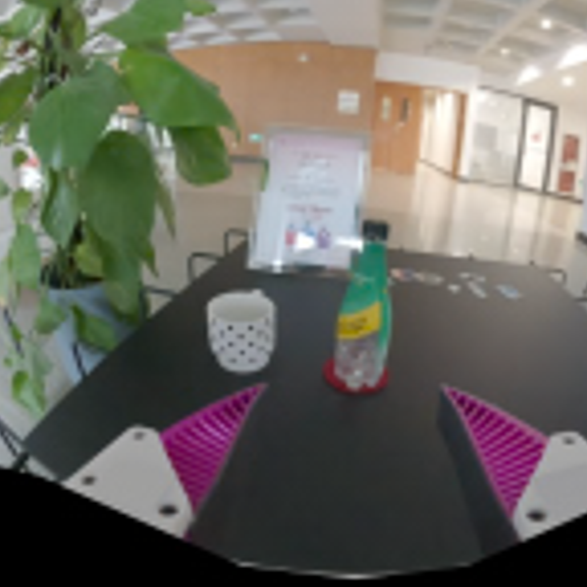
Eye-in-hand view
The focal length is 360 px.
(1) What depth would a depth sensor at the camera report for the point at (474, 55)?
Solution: 498.8 cm
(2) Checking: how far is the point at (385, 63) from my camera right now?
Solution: 569.7 cm
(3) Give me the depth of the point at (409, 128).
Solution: 600.7 cm
